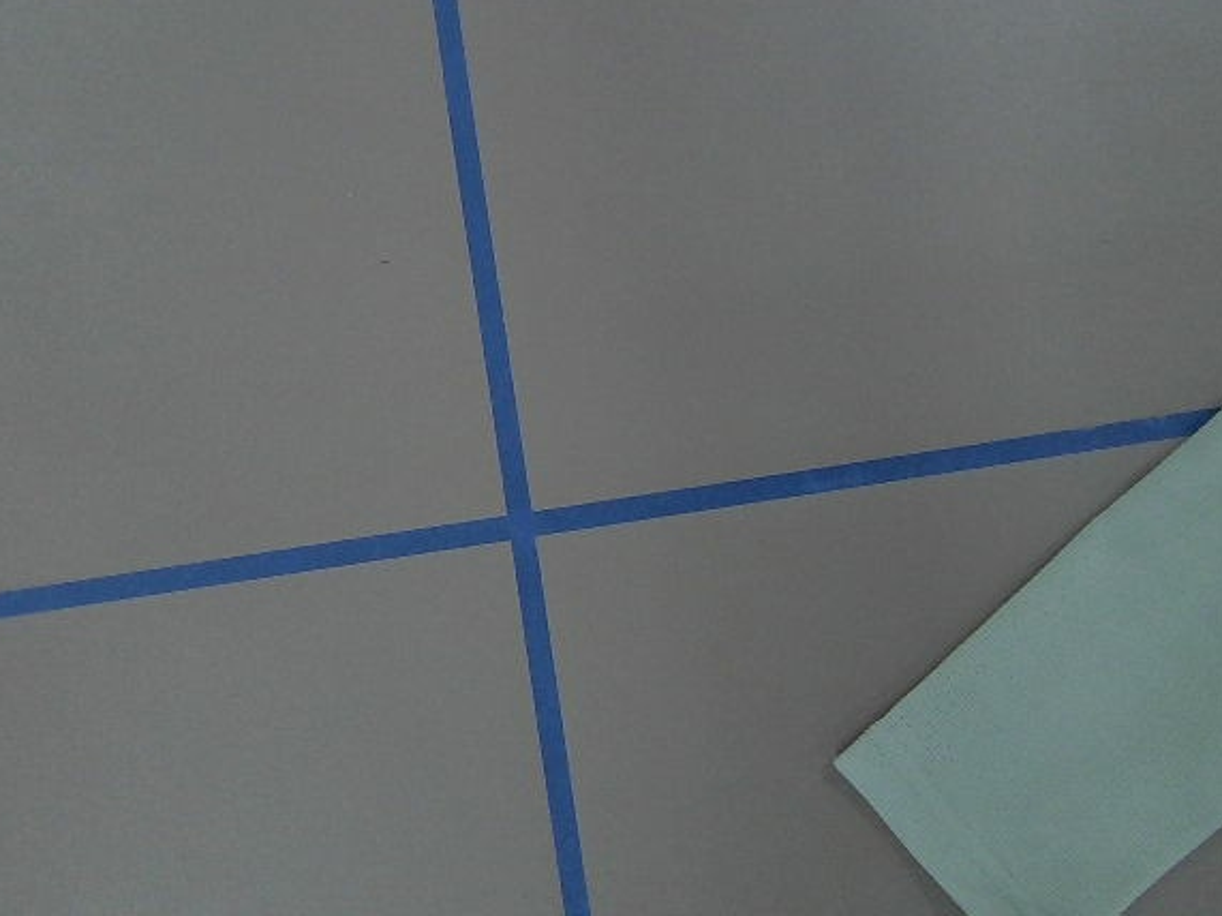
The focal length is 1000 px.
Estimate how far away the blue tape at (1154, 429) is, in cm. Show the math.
Actual size ~ 27.9 cm
Opposite edges: (535, 523), (1203, 422)
Size in the image = sqrt((1203 - 535)**2 + (523 - 422)**2) = 676 px
Distance = focal length * actual size / size in the image = 1000 * 27.9 / 676 = 41.3 cm
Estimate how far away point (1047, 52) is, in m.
0.41
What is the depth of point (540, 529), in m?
0.40
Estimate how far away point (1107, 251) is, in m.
0.41
